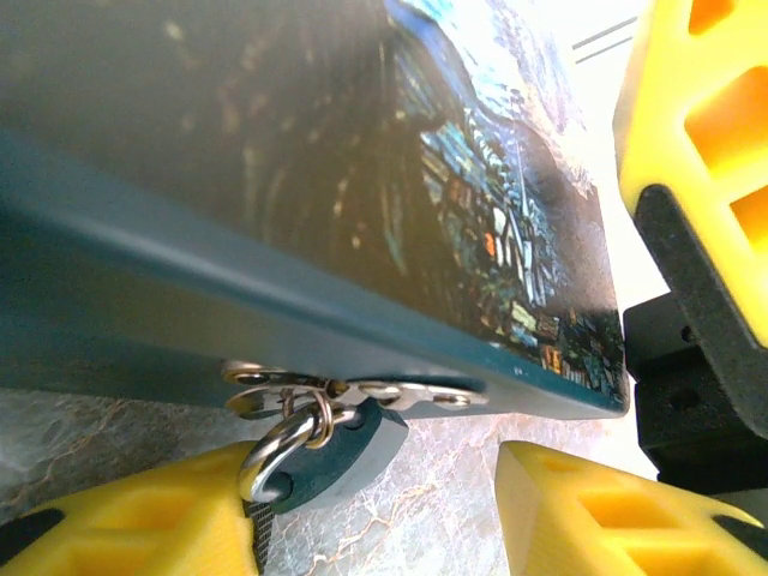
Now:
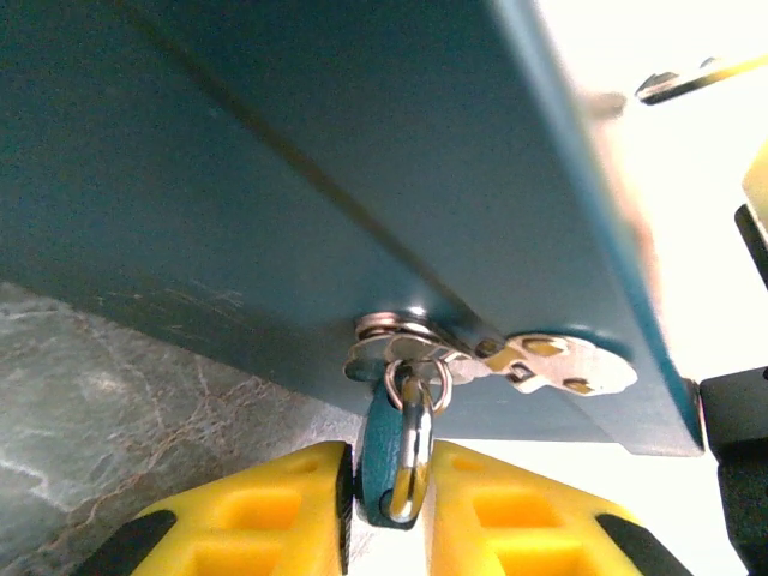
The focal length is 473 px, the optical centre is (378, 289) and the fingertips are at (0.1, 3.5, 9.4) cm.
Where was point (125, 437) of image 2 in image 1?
[72, 403]
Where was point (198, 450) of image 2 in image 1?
[148, 411]
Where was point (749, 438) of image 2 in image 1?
[656, 356]
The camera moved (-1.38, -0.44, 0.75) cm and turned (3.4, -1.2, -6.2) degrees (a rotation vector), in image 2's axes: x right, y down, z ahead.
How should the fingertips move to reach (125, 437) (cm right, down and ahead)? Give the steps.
Same point in image 1: (72, 403)
Lens distortion: small
Corrected for the turn = (72, 403) rotated by (-3.4, 1.2, 6.2) degrees = (70, 398)
Parallax in x = 70 − 125 = -55 px
Pixels from centre = 70 − 378 = -308 px
Depth = (focal length × move right − pixels from centre × move ahead) ÷ parallax = (473 × (-1.38) − (-308) × 0.75) ÷ (-55) = (-652.74 − (-231)) ÷ (-55) = -421.74 ÷ (-55) = 7.7 cm
Right of the camera = (x − centre x) × depth ÷ focal length = (125 − 378) × 7.7 ÷ 473 = -4.1 cm
Down from the camera = (y − centre y) × depth ÷ focal length = (437 − 289) × 7.7 ÷ 473 = 2.4 cm
From the fingertips = (right, down, depth) − fingertips = (-4.1, 2.4, 7.7) − (0.1, 3.5, 9.4) = (-4.2, -1.1, -1.7) cm
If I closed now, would that point be between the fingertips? maybe
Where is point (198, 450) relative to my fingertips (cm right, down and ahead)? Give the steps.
Same point in image 1: (148, 411)
Lens distortion: small
Corrected for the turn = (148, 411) rotated by (-3.4, 1.2, 6.2) degrees = (143, 415)
Parallax in x = 143 − 198 = -55 px
Pixels from centre = 143 − 378 = -235 px
Depth = (focal length × move right − pixels from centre × move ahead) ÷ parallax = (473 × (-1.38) − (-235) × 0.75) ÷ (-55) = (-652.74 − (-176.25)) ÷ (-55) = -476.49 ÷ (-55) = 8.7 cm
Right of the camera = (x − centre x) × depth ÷ focal length = (198 − 378) × 8.7 ÷ 473 = -3.3 cm
Down from the camera = (y − centre y) × depth ÷ focal length = (450 − 289) × 8.7 ÷ 473 = 3.0 cm
From the fingertips = (right, down, depth) − fingertips = (-3.3, 3.0, 8.7) − (0.1, 3.5, 9.4) = (-3.4, -0.5, -0.7) cm
If I closed now, would that point be between the fingertips? maybe
